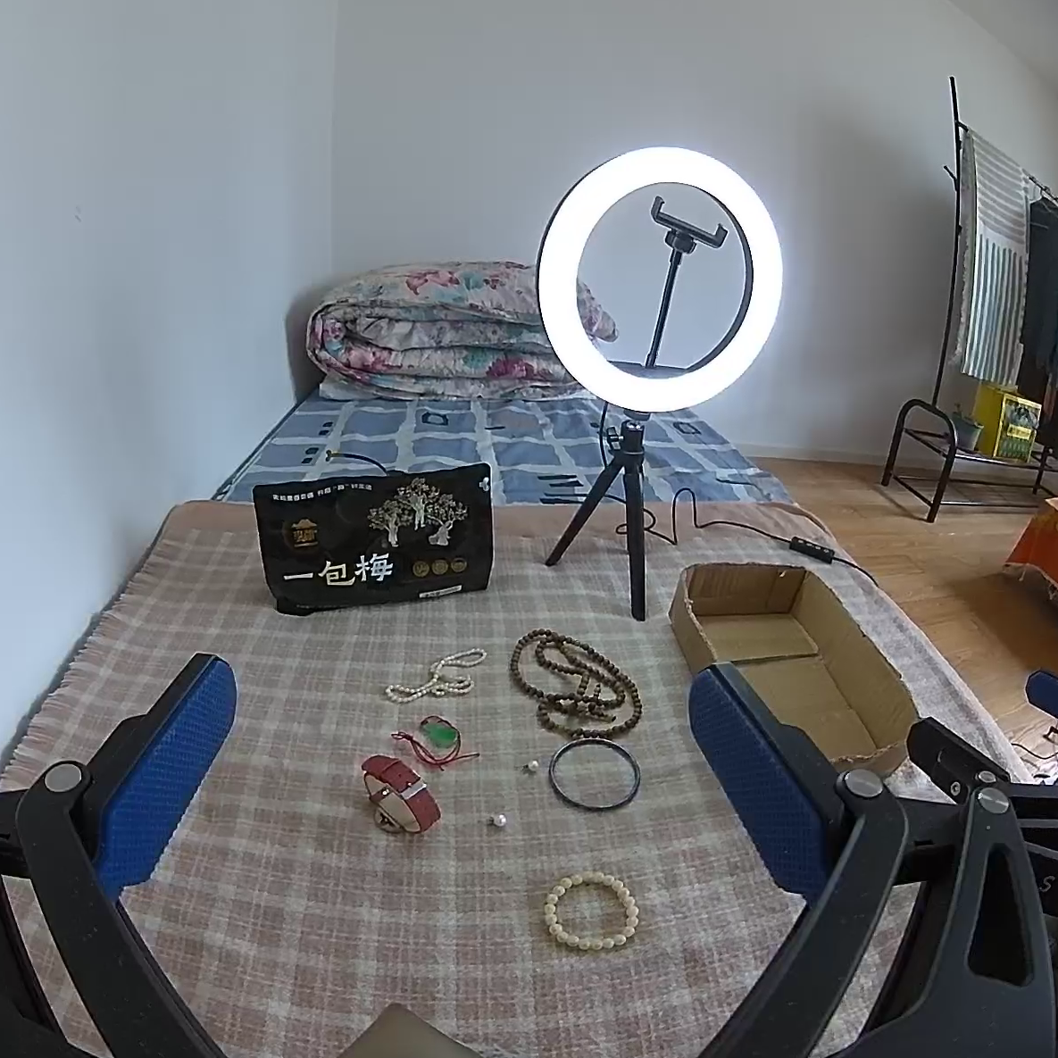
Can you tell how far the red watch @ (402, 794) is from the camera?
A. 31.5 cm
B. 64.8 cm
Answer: A
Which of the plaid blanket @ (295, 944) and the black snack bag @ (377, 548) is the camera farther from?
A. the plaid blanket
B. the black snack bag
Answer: B
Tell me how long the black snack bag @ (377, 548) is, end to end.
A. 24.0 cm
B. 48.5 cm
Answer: A
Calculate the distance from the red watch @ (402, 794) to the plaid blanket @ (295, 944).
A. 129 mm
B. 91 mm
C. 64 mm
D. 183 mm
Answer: A
